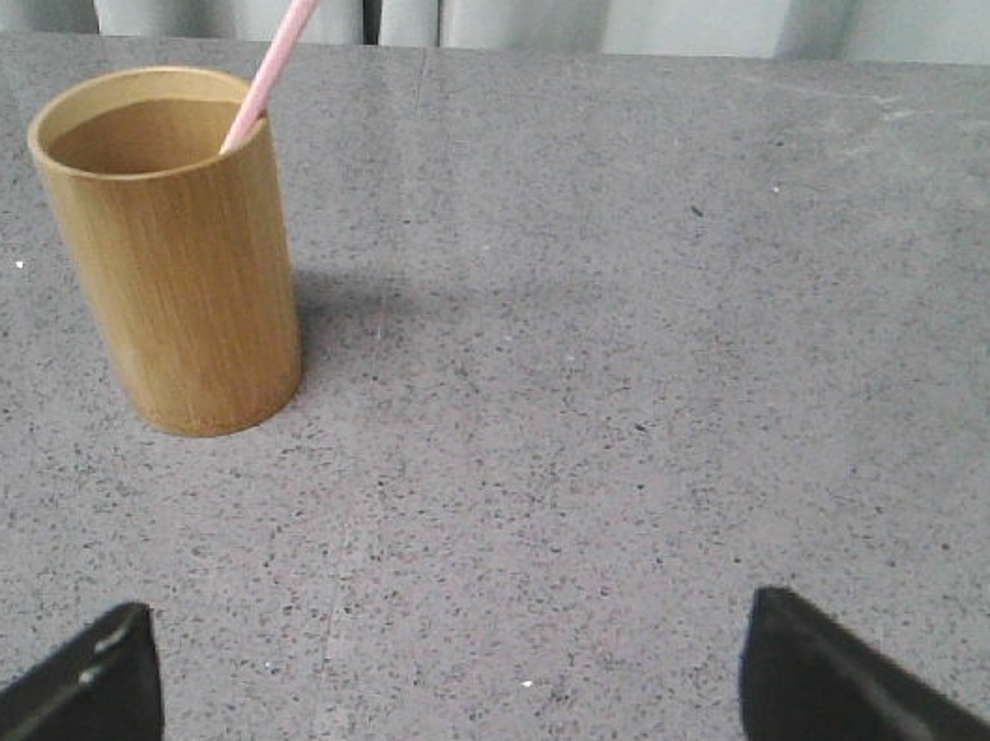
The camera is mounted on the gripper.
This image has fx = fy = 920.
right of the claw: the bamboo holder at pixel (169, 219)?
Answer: no
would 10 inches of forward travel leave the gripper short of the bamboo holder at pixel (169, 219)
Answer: no
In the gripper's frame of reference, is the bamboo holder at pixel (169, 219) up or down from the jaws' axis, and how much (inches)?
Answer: up by 0.9
